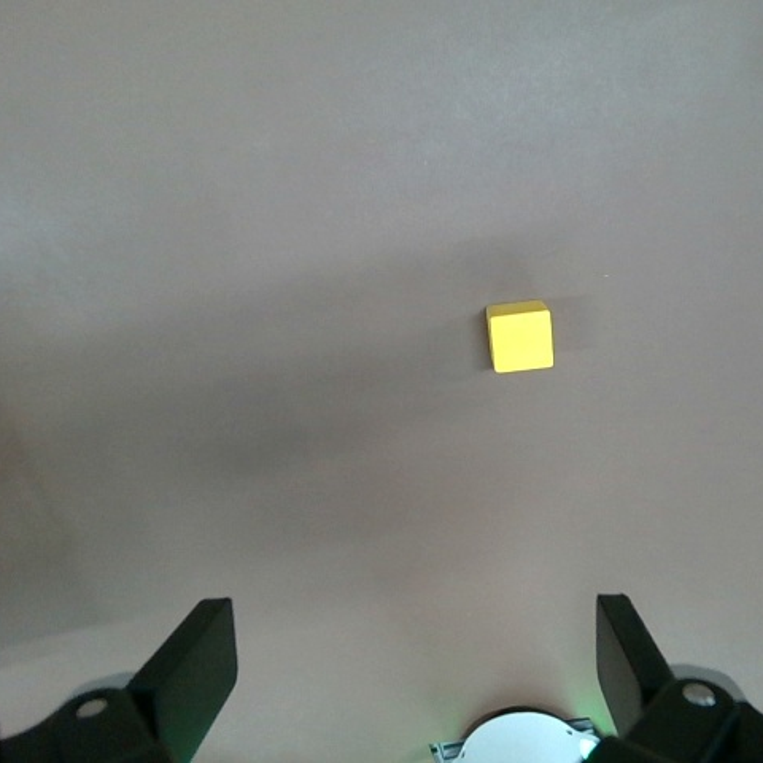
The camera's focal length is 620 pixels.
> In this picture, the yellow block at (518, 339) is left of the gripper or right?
Right
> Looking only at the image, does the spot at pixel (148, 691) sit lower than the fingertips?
Yes
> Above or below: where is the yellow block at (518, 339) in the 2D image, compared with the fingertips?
Above
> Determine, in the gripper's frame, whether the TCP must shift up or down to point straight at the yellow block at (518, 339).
Up
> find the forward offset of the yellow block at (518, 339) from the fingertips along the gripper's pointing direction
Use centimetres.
About 35.4 cm
